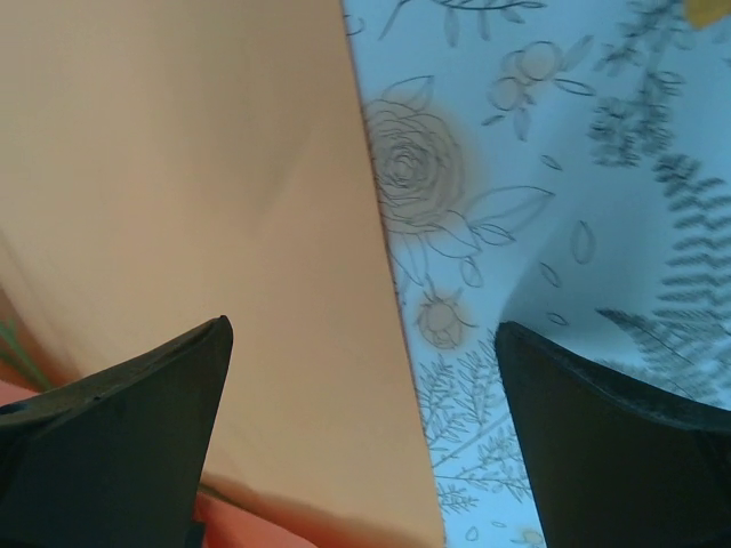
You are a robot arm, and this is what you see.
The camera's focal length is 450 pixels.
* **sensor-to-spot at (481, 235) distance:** 13.8 centimeters.
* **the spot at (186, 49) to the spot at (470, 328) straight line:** 13.9 centimeters.
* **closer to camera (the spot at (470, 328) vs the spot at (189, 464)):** The spot at (189, 464).
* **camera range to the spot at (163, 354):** 10.8 centimeters.
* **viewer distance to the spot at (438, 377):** 17.2 centimeters.
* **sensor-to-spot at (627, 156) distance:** 11.1 centimeters.
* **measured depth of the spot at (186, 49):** 15.6 centimeters.
